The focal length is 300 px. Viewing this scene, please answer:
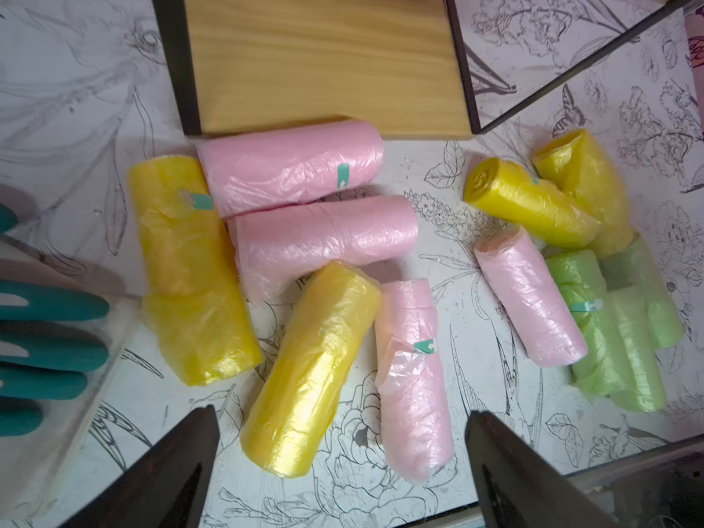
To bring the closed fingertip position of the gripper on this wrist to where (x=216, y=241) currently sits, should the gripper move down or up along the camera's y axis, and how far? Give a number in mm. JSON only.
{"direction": "up", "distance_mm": 63}

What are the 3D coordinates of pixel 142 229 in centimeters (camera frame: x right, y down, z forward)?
(-12.8, -2.0, 17.8)

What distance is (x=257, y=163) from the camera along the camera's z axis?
8.07 inches

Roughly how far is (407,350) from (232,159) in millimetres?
180

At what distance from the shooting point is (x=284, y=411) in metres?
0.196

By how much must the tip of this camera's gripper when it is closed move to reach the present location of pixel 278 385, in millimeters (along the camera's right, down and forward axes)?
(-48, 29, 107)

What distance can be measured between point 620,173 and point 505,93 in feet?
0.762

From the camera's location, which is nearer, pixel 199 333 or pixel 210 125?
pixel 199 333

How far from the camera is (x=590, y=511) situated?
6.3 cm

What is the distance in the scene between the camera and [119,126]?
0.697 ft

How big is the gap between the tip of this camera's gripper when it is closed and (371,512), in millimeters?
217

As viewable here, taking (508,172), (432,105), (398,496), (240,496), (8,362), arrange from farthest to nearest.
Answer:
(432,105), (508,172), (398,496), (240,496), (8,362)

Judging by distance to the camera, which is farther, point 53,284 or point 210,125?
point 210,125

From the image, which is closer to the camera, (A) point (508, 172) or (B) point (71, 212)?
(B) point (71, 212)

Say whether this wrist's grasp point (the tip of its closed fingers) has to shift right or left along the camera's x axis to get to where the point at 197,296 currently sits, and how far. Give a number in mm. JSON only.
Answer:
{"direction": "left", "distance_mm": 91}

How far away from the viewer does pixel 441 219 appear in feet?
1.030

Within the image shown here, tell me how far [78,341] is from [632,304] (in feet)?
1.675

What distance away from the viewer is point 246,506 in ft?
0.720

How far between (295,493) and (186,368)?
135mm

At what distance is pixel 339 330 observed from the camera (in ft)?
0.683

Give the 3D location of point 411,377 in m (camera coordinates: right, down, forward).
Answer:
(0.045, 0.081, 0.230)

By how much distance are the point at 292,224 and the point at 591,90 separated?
512 mm

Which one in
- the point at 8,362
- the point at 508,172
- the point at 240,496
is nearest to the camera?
the point at 8,362

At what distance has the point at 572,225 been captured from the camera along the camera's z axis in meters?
0.319

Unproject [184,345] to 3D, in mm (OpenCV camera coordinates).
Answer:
(-100, 45, 174)

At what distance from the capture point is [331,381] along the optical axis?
207 mm

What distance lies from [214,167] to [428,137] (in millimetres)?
221
